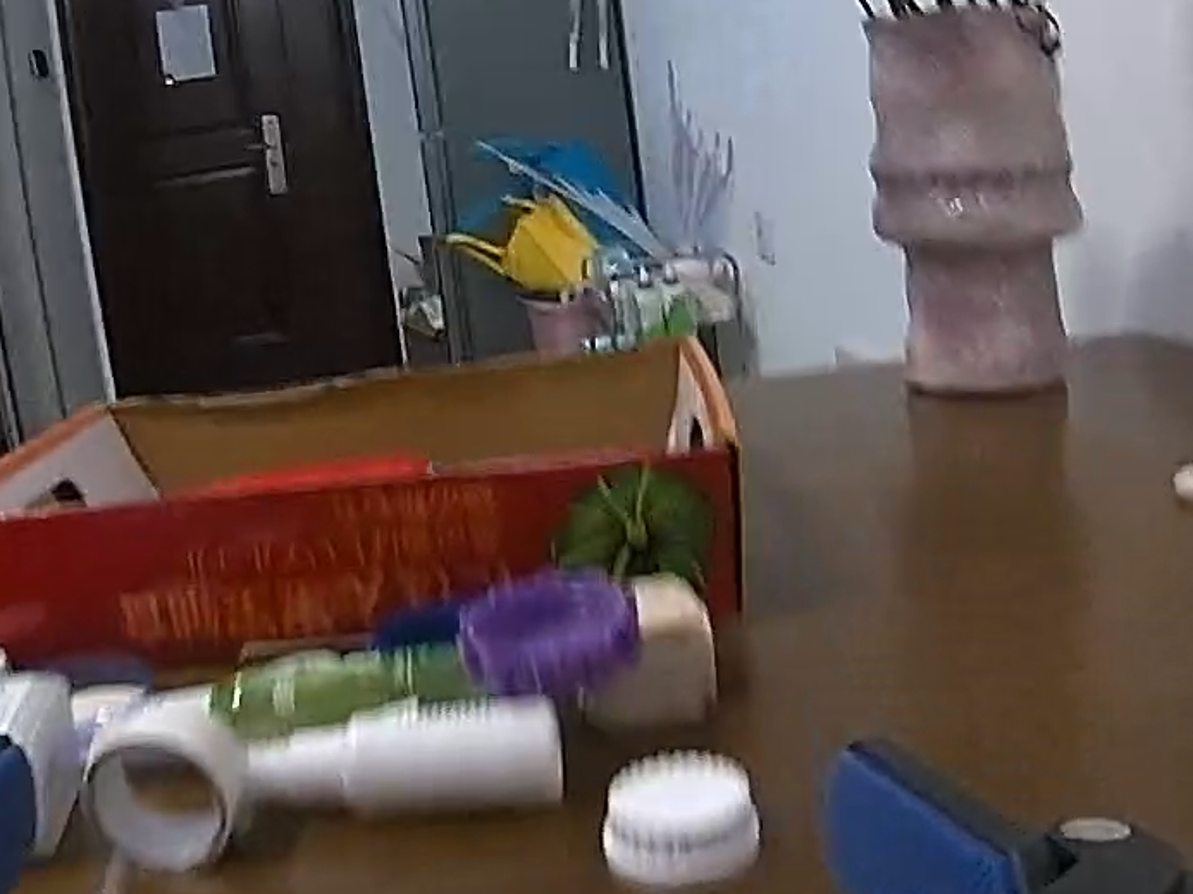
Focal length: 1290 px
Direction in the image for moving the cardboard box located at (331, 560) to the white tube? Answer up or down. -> down
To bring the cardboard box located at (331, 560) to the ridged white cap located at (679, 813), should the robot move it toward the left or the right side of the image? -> right
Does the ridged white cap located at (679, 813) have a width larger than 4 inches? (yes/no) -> no
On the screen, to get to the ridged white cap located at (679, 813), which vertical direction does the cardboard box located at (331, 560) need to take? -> down
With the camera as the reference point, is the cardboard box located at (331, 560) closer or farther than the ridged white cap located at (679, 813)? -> farther
